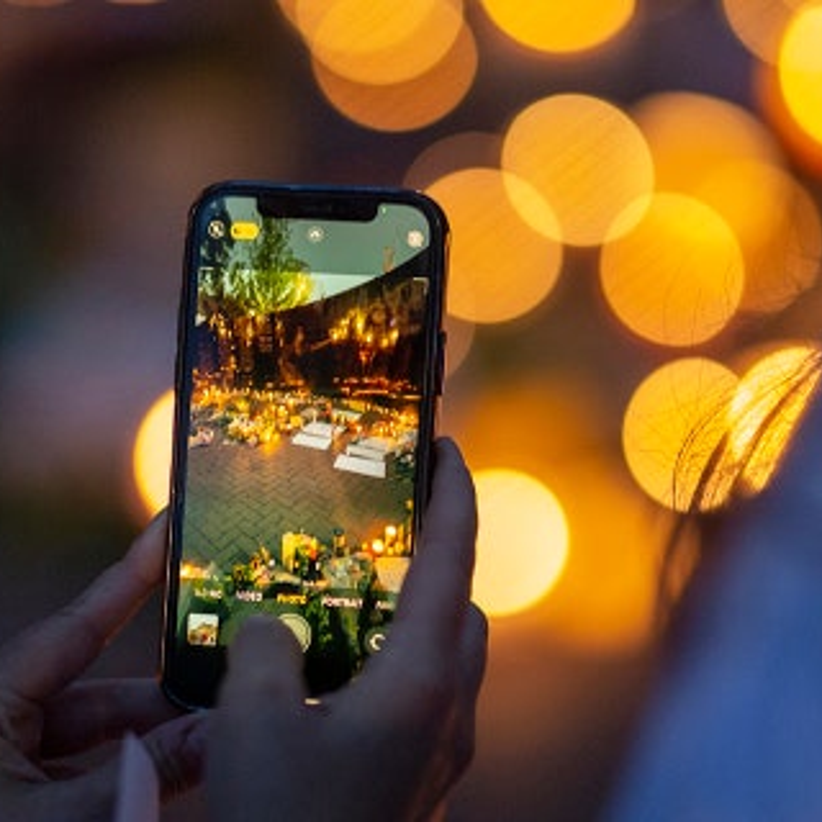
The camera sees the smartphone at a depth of 39 centimeters.
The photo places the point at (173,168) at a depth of 53 centimeters.
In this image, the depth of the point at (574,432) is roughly 52 centimeters.
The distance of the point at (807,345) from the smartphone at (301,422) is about 22 centimeters.
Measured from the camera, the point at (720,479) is 51 centimeters away.
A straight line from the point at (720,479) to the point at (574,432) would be 5 centimeters long.
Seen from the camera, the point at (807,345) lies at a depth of 51 centimeters.
